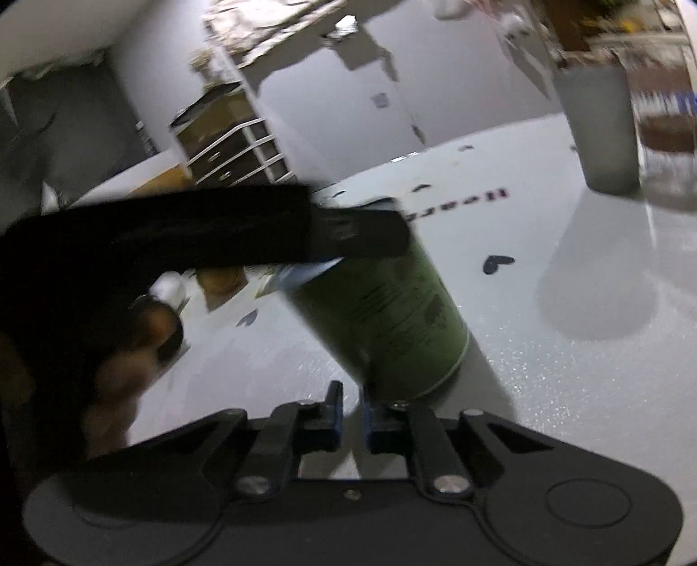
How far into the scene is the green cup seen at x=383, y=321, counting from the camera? 13.4 centimeters
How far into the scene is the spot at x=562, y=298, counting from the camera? 16.8 centimeters
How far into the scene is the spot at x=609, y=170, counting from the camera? 21.6 centimeters
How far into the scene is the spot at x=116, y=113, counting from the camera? 125.1 centimeters
